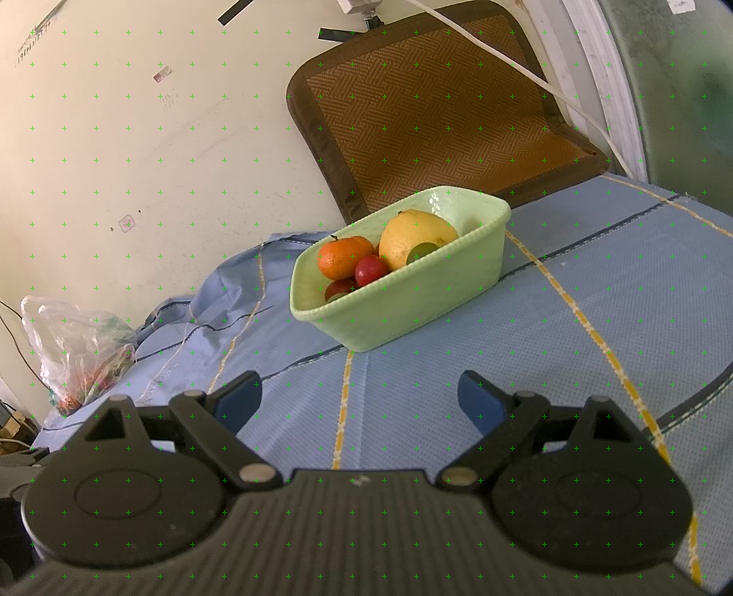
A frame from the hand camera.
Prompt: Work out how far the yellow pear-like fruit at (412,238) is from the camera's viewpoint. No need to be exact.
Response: 0.25 m.

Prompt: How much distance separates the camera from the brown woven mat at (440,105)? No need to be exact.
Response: 0.42 m.

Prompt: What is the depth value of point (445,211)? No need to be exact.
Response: 0.34 m.

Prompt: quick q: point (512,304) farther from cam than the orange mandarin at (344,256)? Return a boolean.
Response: False

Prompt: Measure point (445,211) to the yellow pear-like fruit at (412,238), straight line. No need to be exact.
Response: 0.11 m.

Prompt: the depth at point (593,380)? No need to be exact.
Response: 0.14 m.

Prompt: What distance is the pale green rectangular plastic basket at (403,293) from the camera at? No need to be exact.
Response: 0.22 m.

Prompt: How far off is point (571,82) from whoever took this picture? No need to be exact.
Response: 0.37 m.

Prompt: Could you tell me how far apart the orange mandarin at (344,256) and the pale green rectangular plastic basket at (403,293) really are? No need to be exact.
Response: 0.08 m.

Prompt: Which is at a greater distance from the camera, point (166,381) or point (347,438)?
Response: Point (166,381).

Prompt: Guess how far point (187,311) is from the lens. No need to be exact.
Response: 0.54 m.

